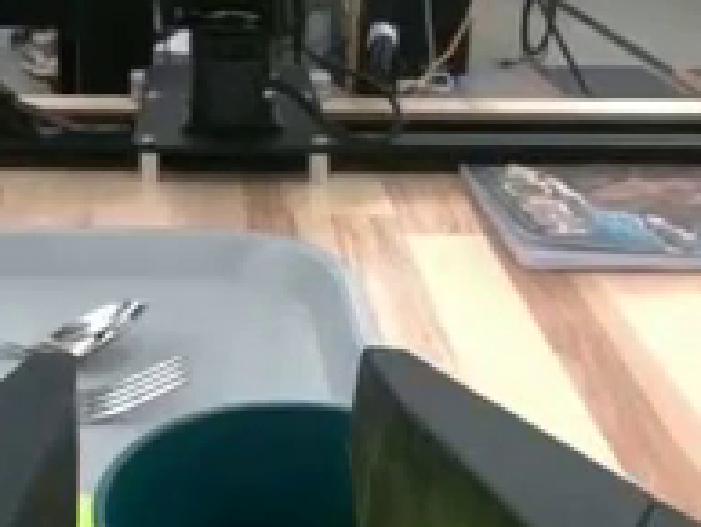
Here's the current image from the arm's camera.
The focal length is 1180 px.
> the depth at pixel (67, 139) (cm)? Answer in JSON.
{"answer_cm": 73.4}
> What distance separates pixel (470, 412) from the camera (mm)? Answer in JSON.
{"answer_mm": 95}
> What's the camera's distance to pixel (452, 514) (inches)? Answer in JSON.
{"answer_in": 3.4}
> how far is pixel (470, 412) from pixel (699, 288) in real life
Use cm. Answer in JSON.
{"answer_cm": 54.9}
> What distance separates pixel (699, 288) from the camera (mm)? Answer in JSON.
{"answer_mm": 621}
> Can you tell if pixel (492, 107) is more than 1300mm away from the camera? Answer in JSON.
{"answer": false}
